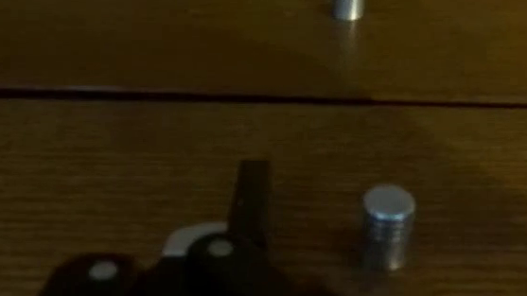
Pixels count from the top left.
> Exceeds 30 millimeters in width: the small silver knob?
No
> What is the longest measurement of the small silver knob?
20 millimeters
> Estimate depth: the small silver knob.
155 millimeters
